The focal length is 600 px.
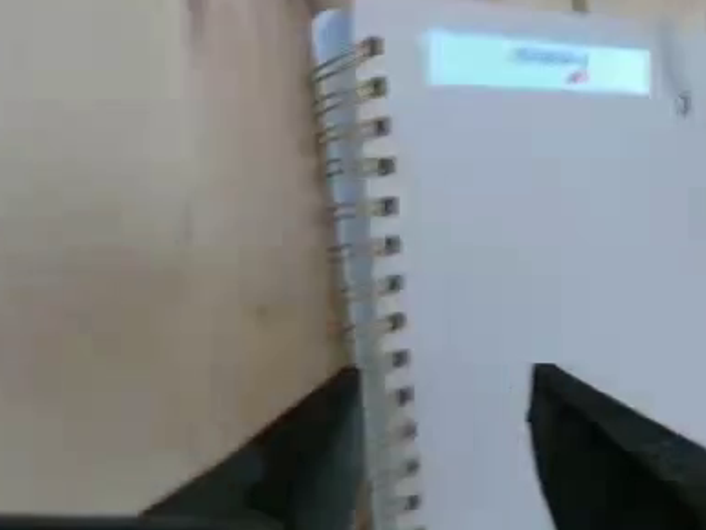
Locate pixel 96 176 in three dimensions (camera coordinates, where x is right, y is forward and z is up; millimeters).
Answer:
(-51, 123, 18)

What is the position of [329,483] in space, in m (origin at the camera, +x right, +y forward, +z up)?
(-0.003, 0.074, -0.027)

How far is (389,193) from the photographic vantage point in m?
0.140

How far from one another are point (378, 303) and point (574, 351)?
6.4 centimetres

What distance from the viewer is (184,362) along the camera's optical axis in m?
0.130

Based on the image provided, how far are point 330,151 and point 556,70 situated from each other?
0.066 m

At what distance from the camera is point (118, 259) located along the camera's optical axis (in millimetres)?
125

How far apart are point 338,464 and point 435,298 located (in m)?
0.073

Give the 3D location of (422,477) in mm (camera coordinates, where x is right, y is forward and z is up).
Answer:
(18, 146, -53)

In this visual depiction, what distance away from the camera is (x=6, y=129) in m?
0.116

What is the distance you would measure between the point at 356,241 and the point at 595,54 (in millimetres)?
86

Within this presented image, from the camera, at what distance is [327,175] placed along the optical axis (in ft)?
0.466

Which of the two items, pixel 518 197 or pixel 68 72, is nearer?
pixel 68 72

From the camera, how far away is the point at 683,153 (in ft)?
0.612

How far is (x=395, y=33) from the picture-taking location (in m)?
0.135

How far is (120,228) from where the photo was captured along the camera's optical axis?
0.409 feet

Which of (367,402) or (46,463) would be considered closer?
(46,463)

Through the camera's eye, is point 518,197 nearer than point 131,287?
No

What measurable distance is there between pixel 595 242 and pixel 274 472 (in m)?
0.130

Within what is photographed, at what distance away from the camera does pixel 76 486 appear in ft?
0.402

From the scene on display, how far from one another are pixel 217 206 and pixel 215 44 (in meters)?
0.035
